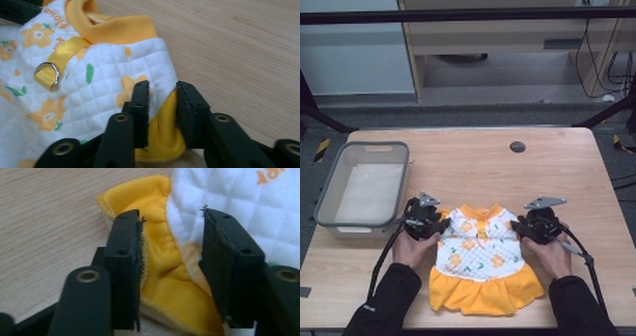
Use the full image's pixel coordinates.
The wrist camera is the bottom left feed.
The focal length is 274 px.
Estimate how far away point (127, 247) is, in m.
0.07
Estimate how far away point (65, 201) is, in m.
0.12
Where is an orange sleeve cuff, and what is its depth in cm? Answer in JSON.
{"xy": [163, 249], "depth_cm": 9.5}
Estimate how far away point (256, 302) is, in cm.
7.1
